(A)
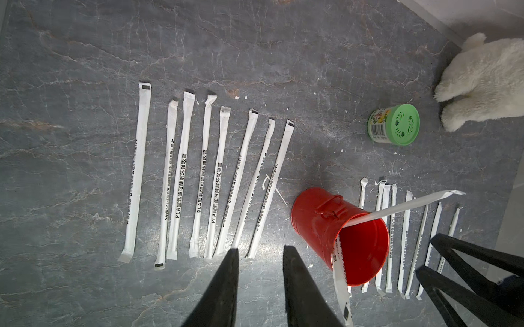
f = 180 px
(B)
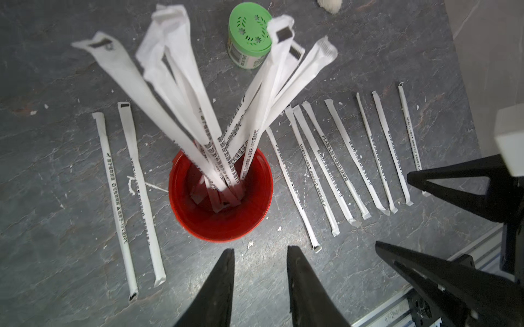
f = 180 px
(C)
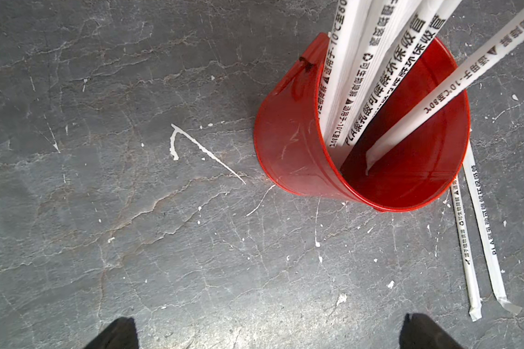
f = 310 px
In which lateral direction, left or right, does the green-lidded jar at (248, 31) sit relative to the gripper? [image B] left
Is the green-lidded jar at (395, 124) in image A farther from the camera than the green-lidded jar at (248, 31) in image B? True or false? True
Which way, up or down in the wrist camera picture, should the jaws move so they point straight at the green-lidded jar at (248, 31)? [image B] up
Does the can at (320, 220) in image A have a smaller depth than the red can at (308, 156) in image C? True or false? False
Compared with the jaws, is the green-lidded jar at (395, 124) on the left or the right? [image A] right
